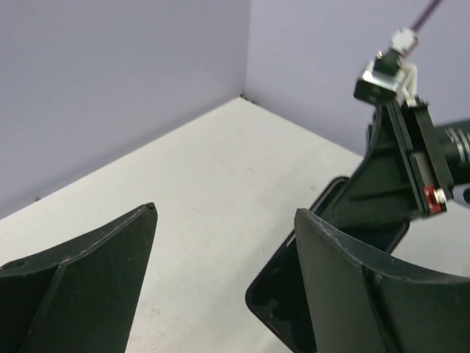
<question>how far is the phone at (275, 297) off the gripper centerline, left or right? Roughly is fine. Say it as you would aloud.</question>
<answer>Four centimetres right.</answer>
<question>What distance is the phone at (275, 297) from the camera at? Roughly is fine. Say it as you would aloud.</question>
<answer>Twenty-four centimetres.</answer>
